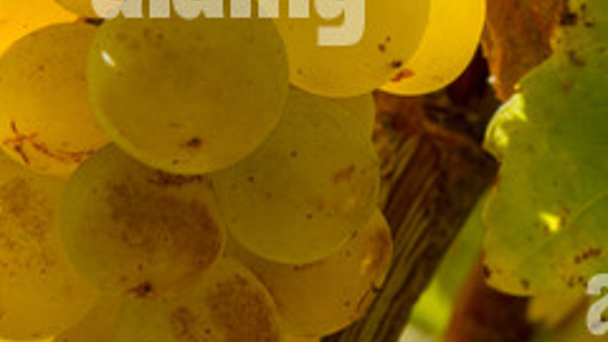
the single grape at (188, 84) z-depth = 17.5 centimetres
